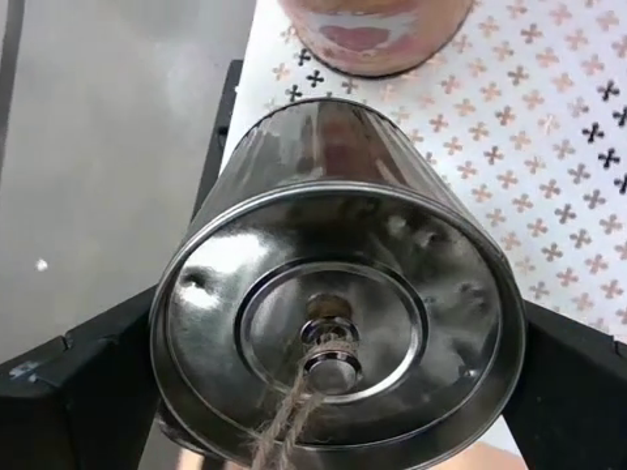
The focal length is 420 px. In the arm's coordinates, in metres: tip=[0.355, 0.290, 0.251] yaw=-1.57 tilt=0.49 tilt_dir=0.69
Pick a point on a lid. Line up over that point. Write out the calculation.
Lid: at (187, 294)
Where the gripper would land: (327, 313)
Gap right in the image ≈ -0.018 m
Gap up in the image ≈ 0.008 m
Image right, in the arm's axes = (cos(yaw), sin(yaw)) = (cos(-1.57), sin(-1.57)) = (0.001, -1.000)
Image up, in the arm's axes = (-sin(yaw), cos(yaw)) = (1.000, 0.001)
Move = gap right × image right + gap up × image up = -0.018 × (0.001, -1.000) + 0.008 × (1.000, 0.001) = (0.008, 0.018) m
New position = tip + move = (0.355, 0.290) + (0.008, 0.018) = (0.363, 0.308) m
Distance to move = √(0.008² + 0.018²) = 0.01970 m
Already lined up (within 0.02 m)? 0.01970 < 0.02, so yes
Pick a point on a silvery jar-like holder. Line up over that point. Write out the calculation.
Silvery jar-like holder: at (338, 223)
Where the gripper would land: (327, 313)
Gap right in the image ≈ 0.011 m
Gap up in the image ≈ 0.021 m
Image right, in the arm's axes = (cos(yaw), sin(yaw)) = (cos(-1.57), sin(-1.57)) = (0.001, -1.000)
Image up, in the arm's axes = (-sin(yaw), cos(yaw)) = (1.000, 0.001)
Move = gap right × image right + gap up × image up = 0.011 × (0.001, -1.000) + 0.021 × (1.000, 0.001) = (0.021, -0.011) m
New position = tip + move = (0.355, 0.290) + (0.021, -0.011) = (0.376, 0.279) m
Distance to move = √(0.021² + (-0.011)²) = 0.024 m
Already lined up (within 0.02 m)? 0.024 ≥ 0.02, so no
